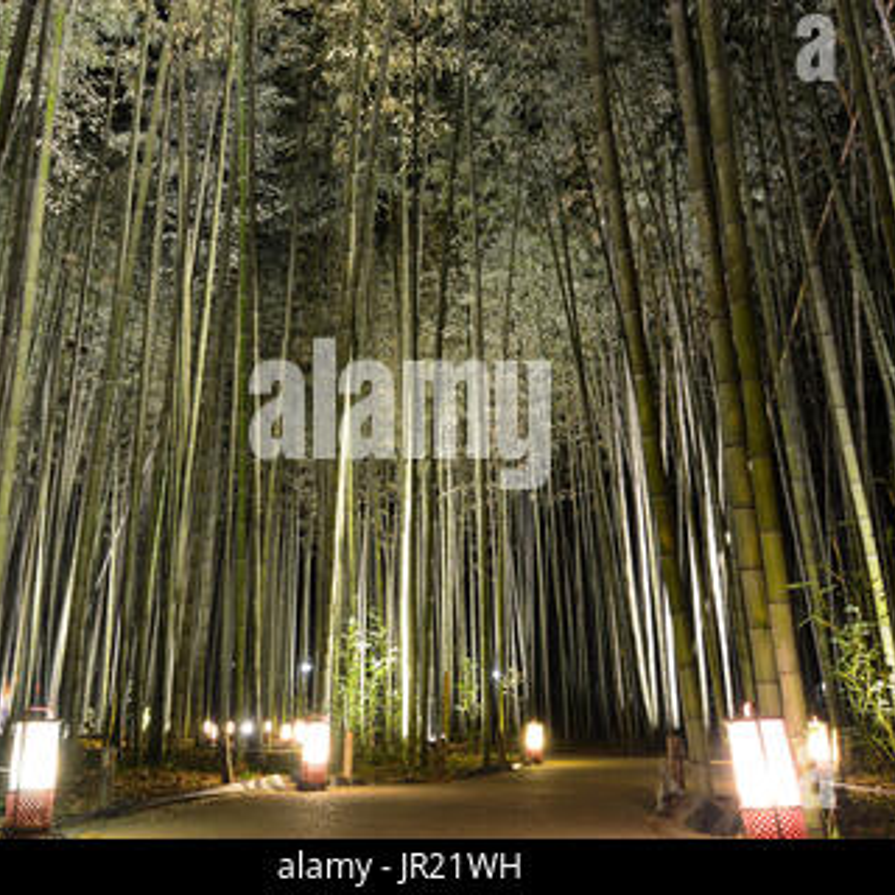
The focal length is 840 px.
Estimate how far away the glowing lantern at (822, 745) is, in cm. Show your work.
Endpoints: (816, 717), (819, 769)
True size ≈ 23.1 cm
Size in pixels = √((819 − 816)² + (769 − 717)²) = 52 px
Distance = focal length × true size ÷ size in pixels = 840 × 23.1 ÷ 52 = 373.2 cm
